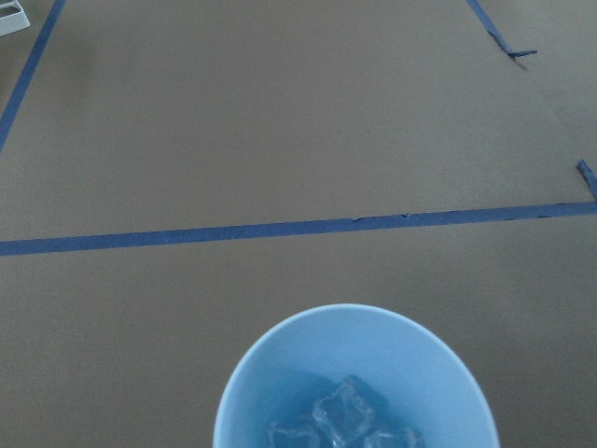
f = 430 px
camera to point (57,113) distance pls
Roughly is fine. Answer: 32 cm
Need to know the nearer one: point (572,256) or the cup at (354,373). Answer: The cup at (354,373)
Pick the nearer of point (468,27) and point (411,113). Answer: Point (411,113)
Kindly provide the distance between the cup at (354,373) and point (521,353). Roughly is fine. Answer: 11 cm
How far into the scene is point (26,71), counting from the camera? Roughly is fine. Answer: 34 cm
Estimate the camera's range to point (521,353). Roughly is fine. Answer: 22 cm
